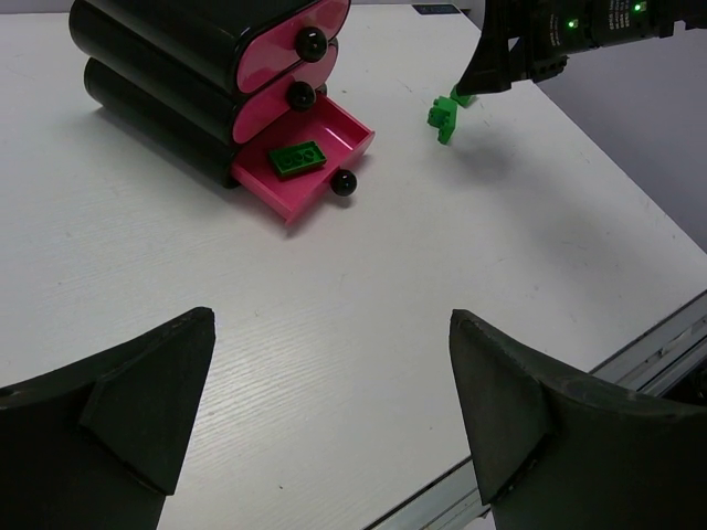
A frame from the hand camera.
**Question:** Compute the depth of the spot at (x=312, y=263) in camera coordinates. Answer in a sentence.
**Answer:** It's about 0.456 metres away.

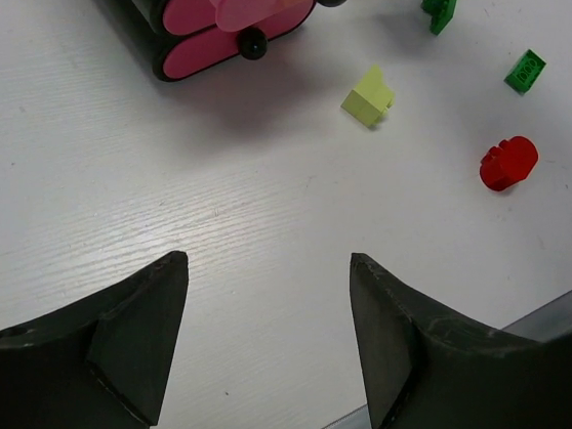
**Question:** Compute the depth of the spot at (x=311, y=250) in camera coordinates. Answer in a sentence.
**Answer:** It's about 0.376 metres away.

